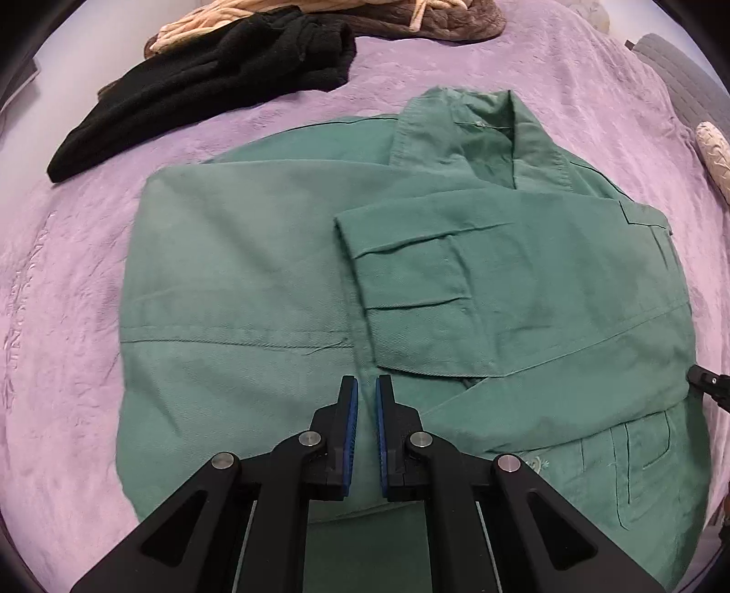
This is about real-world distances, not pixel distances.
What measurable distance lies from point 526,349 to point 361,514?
120 mm

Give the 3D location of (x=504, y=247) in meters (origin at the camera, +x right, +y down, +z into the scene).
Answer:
(0.081, -0.037, 0.150)

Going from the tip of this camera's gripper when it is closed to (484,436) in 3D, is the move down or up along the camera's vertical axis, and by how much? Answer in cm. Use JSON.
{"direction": "down", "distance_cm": 2.6}

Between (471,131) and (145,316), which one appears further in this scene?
(471,131)

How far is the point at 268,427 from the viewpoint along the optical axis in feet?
0.375

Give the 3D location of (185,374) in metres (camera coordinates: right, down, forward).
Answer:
(-0.084, 0.030, 0.109)

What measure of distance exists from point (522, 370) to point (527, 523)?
10.4cm

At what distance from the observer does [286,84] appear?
206 mm

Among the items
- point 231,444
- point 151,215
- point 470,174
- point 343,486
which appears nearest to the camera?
point 343,486

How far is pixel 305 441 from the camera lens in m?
0.073

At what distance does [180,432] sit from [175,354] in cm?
3.7

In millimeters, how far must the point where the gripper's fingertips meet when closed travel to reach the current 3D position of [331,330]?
30

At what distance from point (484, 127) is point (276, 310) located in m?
0.232

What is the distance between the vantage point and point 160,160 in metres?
0.178

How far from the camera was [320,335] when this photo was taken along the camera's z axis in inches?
5.14

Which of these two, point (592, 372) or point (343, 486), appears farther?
point (592, 372)

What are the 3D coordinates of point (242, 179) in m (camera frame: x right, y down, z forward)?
(-0.075, -0.079, 0.145)

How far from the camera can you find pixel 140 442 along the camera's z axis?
9.5 centimetres

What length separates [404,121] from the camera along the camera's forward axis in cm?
17.5

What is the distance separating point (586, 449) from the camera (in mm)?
120

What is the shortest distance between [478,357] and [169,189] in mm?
208

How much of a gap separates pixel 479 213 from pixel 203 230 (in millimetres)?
161

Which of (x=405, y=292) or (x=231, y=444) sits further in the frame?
(x=405, y=292)

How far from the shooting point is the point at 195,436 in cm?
10.3

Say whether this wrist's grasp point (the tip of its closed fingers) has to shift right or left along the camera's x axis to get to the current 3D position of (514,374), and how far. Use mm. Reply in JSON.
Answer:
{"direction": "right", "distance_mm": 78}

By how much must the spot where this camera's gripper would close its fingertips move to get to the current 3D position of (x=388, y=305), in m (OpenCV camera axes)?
(0.010, -0.037, 0.005)

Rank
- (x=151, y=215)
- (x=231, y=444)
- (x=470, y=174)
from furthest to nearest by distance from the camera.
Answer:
1. (x=470, y=174)
2. (x=151, y=215)
3. (x=231, y=444)
